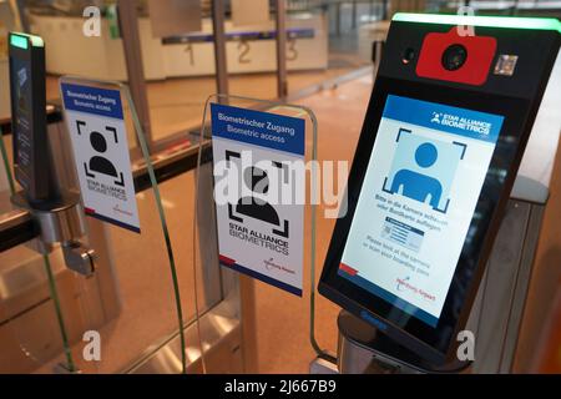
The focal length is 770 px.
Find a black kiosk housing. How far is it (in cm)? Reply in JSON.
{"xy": [30, 120], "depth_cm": 118.9}
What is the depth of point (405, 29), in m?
0.871
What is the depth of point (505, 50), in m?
0.789
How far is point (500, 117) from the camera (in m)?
0.789
